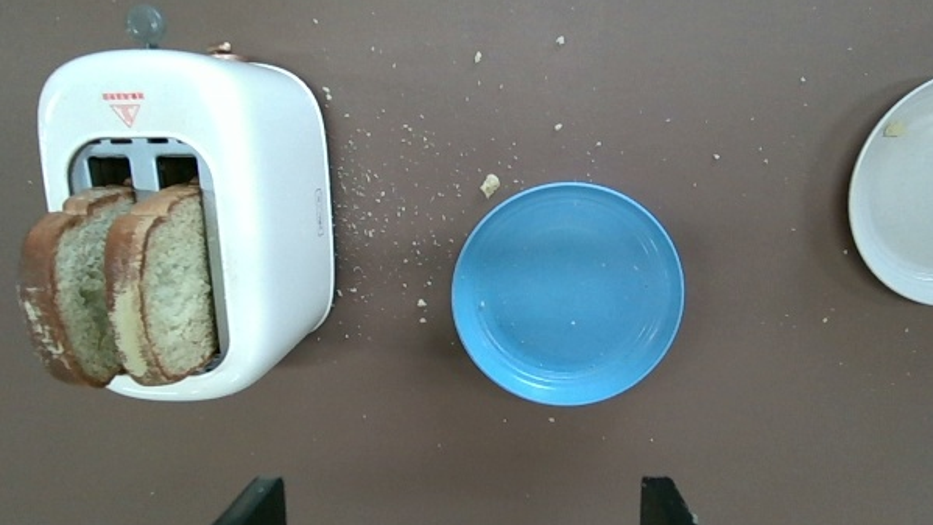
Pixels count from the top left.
**My fingers vs the white toaster: how far apart, left to right?
[A] 7.7 inches to the right
[B] 7.7 inches to the left**
B

**what's the forward distance to the blue plate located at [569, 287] from the fingertips along the tool axis
[A] 9.7 inches
[B] 14.6 inches
[C] 6.4 inches**
B

**Going 10 inches along the direction the fingers point: short of the white toaster still?
[A] Yes
[B] No**
B

**Is the arm lined up on the blue plate, give or take 1 inch?
[A] No
[B] Yes**
A

